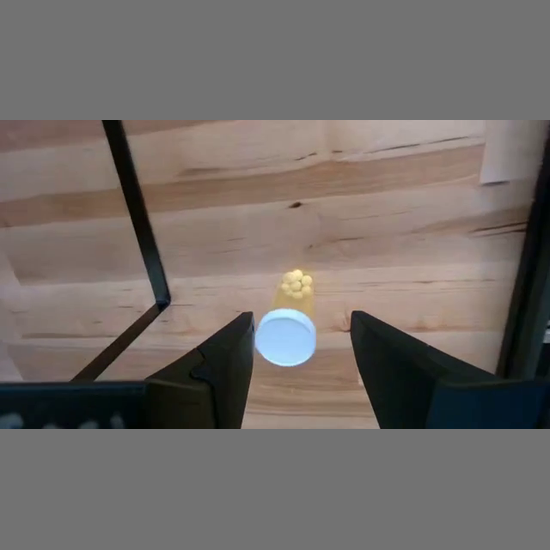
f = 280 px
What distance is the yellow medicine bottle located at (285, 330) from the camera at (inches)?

4.7

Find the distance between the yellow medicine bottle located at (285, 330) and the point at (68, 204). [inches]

6.6

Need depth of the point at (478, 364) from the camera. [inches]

7.3

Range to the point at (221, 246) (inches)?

7.0

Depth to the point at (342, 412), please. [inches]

8.6

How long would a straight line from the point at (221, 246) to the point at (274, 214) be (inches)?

1.6

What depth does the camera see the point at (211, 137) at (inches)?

6.1

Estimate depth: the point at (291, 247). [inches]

6.8

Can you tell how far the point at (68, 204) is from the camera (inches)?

7.0

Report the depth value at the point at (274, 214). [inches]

6.6

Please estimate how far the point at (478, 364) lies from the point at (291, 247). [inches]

5.9

